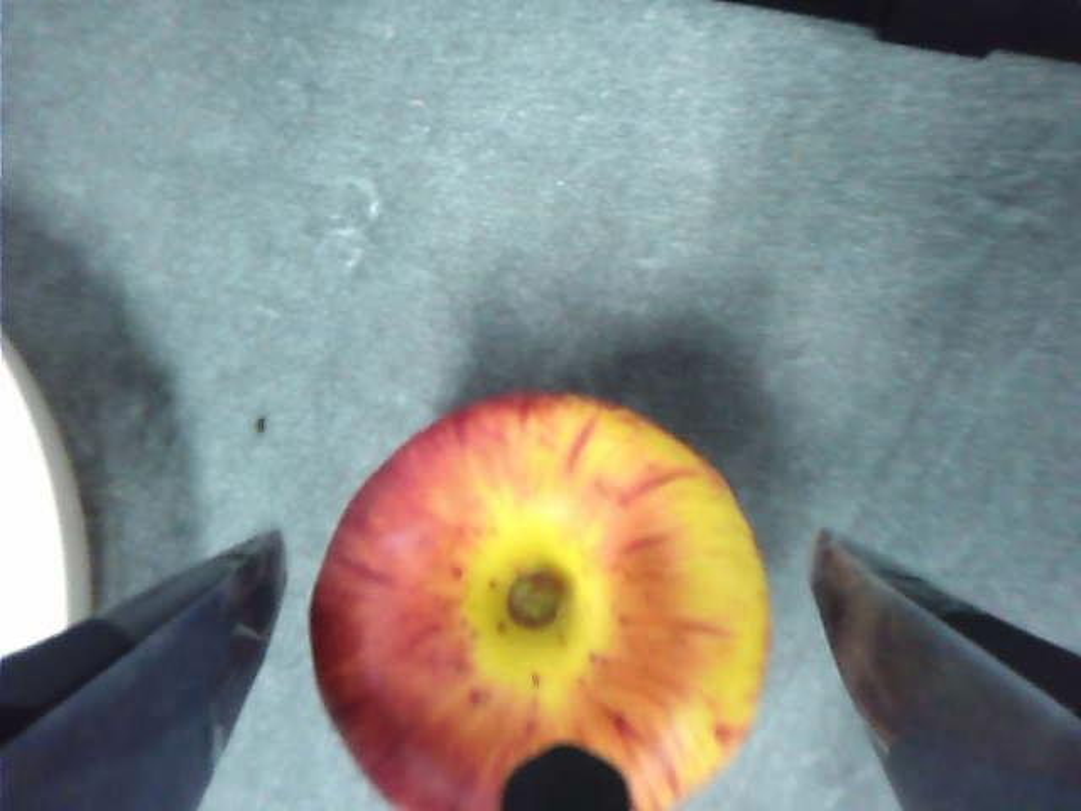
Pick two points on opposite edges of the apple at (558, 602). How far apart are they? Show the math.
True span ≈ 6.4 cm
Endpoints: (313, 602), (767, 602)
Span in the image = 767 - 313 = 454 px
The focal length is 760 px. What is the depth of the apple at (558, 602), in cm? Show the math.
Depth = focal length · true span / span in the image = 760 · 6.4 / 454 = 10.7 cm
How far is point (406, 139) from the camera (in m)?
0.18
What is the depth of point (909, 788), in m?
0.11
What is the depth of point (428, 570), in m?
0.10
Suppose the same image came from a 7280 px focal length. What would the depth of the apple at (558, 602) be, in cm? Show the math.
Depth = focal length · true span / span in the image = 7280 · 6.4 / 454 = 102.6 cm
